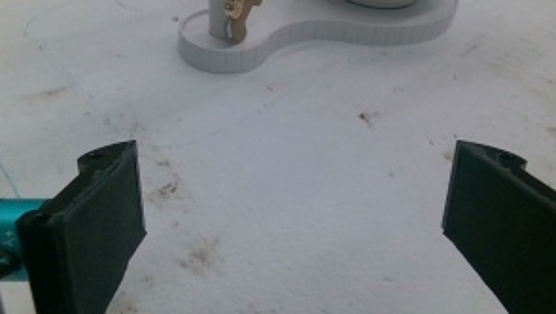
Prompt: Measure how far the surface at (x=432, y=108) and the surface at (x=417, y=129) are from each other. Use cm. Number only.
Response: 2.6

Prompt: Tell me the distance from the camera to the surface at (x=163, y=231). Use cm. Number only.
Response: 16.9

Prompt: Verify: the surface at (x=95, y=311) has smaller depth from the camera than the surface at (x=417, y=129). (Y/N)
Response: Y

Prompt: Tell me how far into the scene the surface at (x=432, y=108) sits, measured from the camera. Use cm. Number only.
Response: 25.3

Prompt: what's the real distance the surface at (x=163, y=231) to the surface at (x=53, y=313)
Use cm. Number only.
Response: 10.0

